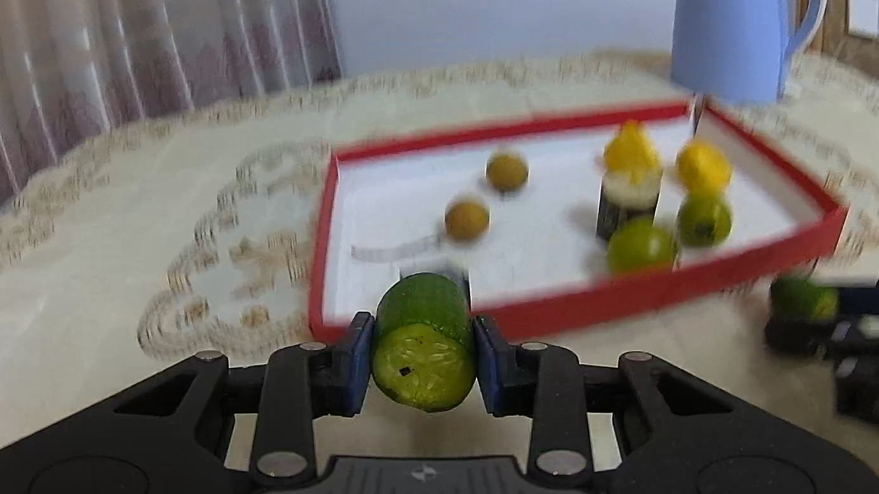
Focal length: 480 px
Looking at this photo, what's the depth of the round brownish fruit near (506,169), in centimeters?

31.2

Looking at this photo, what's the depth of the cut green fruit near (425,370), in centimeters?

12.4

From this photo, how wide is the cut green fruit near (425,370), in centimeters?

2.9

I'm wondering whether the round brownish fruit near (506,169) is less wide than 1.8 cm.

No.

